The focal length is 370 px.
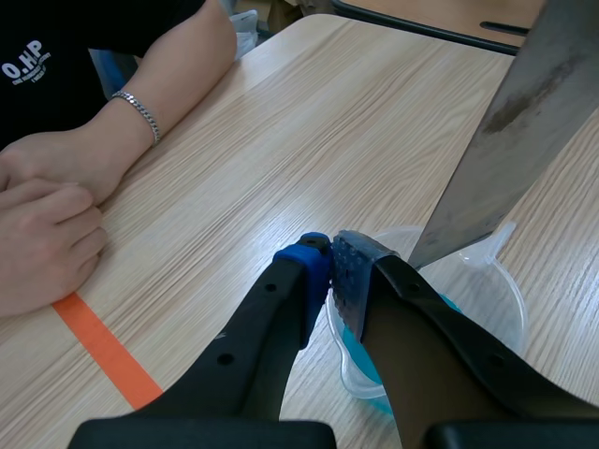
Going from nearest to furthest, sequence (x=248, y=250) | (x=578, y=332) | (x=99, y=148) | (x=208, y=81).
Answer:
(x=578, y=332) < (x=248, y=250) < (x=99, y=148) < (x=208, y=81)

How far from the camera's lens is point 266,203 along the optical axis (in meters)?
0.345

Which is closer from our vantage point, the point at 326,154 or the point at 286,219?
the point at 286,219

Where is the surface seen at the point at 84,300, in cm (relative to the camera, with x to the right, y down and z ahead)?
(-17.9, 5.7, 30.1)

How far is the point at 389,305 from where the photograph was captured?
0.283ft

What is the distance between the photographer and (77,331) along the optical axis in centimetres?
28.5

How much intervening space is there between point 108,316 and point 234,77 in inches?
13.61

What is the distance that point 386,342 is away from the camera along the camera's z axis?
0.297 ft

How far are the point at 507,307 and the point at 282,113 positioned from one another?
1.004 ft

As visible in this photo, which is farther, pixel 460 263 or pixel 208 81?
pixel 208 81

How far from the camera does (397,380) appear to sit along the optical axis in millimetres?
88

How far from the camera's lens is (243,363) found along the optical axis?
2.52 inches

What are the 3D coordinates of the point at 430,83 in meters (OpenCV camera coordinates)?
(0.151, -0.175, 0.432)

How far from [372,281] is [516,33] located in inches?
20.58

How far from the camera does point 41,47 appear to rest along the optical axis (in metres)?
0.385

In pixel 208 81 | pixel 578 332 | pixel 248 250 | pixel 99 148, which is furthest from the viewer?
pixel 208 81

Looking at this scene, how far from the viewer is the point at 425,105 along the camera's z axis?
408 mm

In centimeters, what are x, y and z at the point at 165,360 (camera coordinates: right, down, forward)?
(-9.8, 9.3, 26.3)

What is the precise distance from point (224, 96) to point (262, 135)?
10.1 cm

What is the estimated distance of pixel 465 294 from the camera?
268 millimetres

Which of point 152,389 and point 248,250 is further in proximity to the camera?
point 248,250

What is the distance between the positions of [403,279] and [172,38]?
0.455 m

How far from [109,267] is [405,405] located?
0.998 ft
